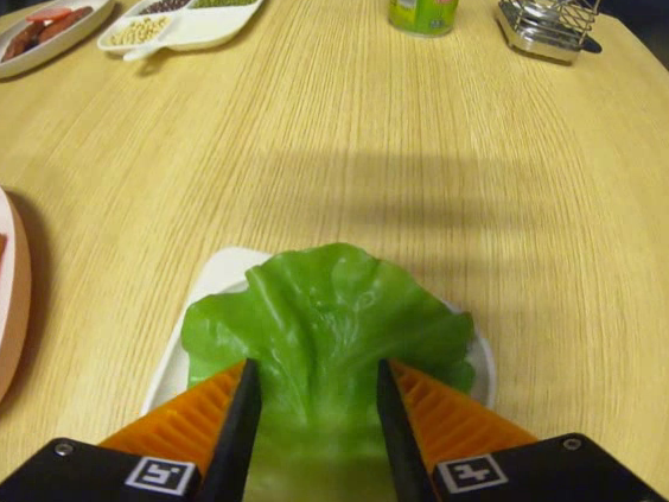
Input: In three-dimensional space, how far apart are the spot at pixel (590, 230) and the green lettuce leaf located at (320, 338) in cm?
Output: Around 17.4 cm.
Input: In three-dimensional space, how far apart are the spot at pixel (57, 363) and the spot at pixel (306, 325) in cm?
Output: Around 14.3 cm.
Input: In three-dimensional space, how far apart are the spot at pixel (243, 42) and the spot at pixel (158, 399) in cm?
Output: Around 31.7 cm.
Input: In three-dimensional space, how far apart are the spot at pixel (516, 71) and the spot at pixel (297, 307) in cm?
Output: Around 28.2 cm.
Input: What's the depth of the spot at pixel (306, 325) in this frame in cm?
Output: Around 15.5 cm.
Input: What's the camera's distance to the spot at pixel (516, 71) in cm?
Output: Around 26.9 cm.
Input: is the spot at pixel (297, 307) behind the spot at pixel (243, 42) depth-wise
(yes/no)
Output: No.
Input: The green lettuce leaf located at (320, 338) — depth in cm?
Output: Around 15.3 cm.
